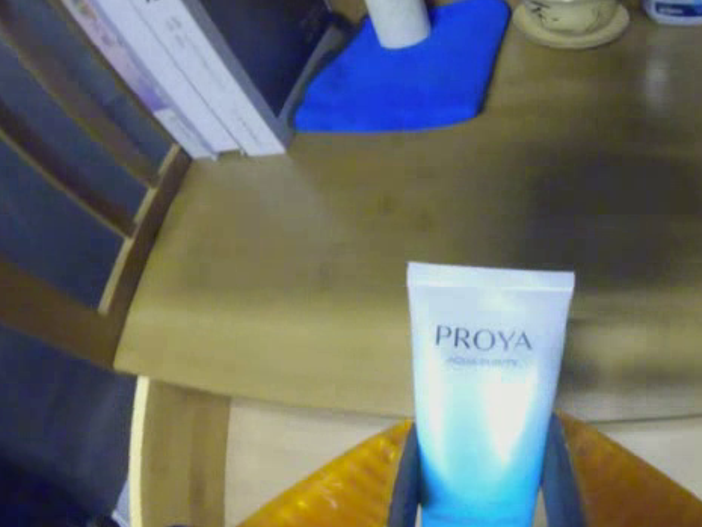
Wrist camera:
Relative to the camera, the wooden tabletop at x=689, y=240 sits at a depth of 200 millimeters.
The direct distance between the spot at pixel x=583, y=97 and the tube at x=483, y=425 works out to 258 millimeters.
The tube at x=483, y=425 is at a depth of 118 millimeters.
Seen from the camera, the spot at pixel x=157, y=474 lies at a depth of 301 millimeters.
The camera is separated from the saucer at x=559, y=41 by 287 millimeters.
Relative to the spot at pixel x=583, y=97, the folded blue cloth at x=411, y=74 is further back by 42 millimeters.
The spot at pixel x=83, y=150 appears at a camera distance of 296 millimeters.
From where the picture was taken, the spot at pixel x=370, y=397 is about 232 millimeters away.
